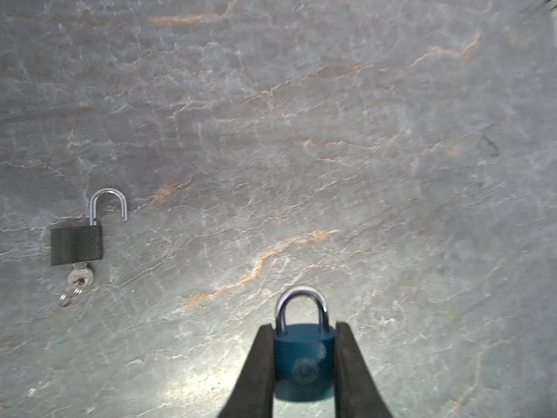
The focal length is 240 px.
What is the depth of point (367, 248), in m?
0.286
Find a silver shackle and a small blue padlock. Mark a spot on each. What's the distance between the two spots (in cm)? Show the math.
Silver shackle: at (316, 295), depth ≈ 9.0 cm
Small blue padlock: at (302, 341), depth ≈ 8.0 cm
Gap in the image plane ≈ 1.2 cm
Depth gap = 9.0 - 8.0 = 1.0 cm
Total distance = √(gap in the image plane² + depth gap²) = √(1.2² + 1.0²) = 1.6 cm
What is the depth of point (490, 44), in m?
0.399
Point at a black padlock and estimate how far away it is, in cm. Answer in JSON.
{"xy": [75, 241], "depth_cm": 19.2}
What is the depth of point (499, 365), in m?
0.327
